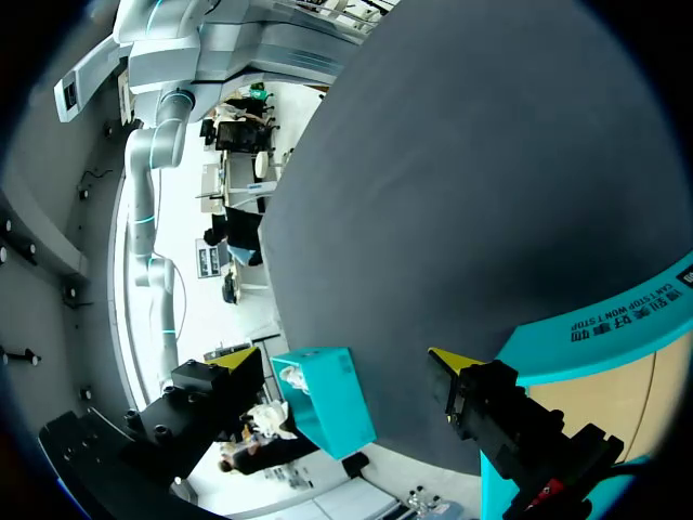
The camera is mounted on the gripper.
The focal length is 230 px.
Depth of the point at <261, 179> from the viewer, in centimeters? Round it. Tell me briefly. Roughly 351 cm from the viewpoint.
What's the camera's distance to the point at <209, 172>, in centimeters? Round it. Tell me briefly. Around 336 cm.
How far away from the viewer does the point at <305, 89> sit, in centimeters? Round it. Tell me briefly. I'd say 221 cm.
How far away does the point at <412, 287> sit from the point where this was shot, in centimeters? Round it. Tell me briefly. Approximately 38 cm.
Report the depth value at the point at <341, 98>. I need it in centimeters. Round it. Tell me briefly. I'd say 46 cm.
distance from the point at <341, 98> to the point at <261, 179>, in centimeters? Round it. Tell me briefly. About 352 cm apart.
Looking at this photo, what's the depth of the point at <483, 225>, in centimeters? Round it. Tell me briefly. 26 cm or so.
For this image, determine the depth of the point at <357, 432>. I need it in centimeters. Round it. Tell me briefly. It's 50 cm away.
